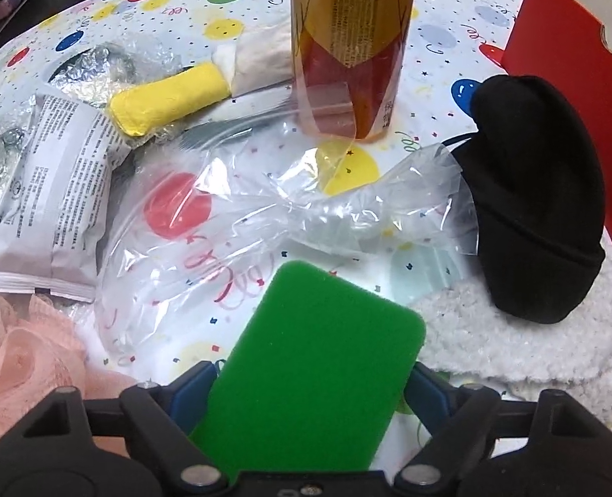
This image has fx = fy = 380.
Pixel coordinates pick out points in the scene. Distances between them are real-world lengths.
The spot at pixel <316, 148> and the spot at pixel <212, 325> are 11.7 cm apart.
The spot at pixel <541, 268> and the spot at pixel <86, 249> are 21.6 cm apart.
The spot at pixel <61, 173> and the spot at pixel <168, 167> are 7.0 cm apart.
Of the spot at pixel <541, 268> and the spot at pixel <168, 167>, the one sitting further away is the spot at pixel <168, 167>.
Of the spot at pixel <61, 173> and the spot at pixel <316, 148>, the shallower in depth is the spot at pixel <61, 173>.
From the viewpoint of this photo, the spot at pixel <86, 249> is 16.8 cm away.
